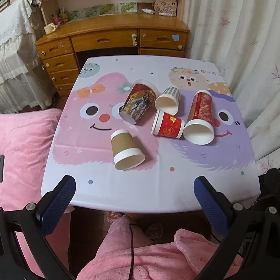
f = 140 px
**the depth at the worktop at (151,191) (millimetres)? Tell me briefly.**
Looks like 375 mm.

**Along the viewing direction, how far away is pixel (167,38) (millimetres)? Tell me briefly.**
1013 mm or so.

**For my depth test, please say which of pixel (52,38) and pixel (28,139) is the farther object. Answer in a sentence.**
Pixel (52,38) is deeper.

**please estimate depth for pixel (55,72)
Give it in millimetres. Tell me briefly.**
1189 mm.

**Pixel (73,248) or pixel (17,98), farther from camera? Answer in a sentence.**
I think pixel (17,98).

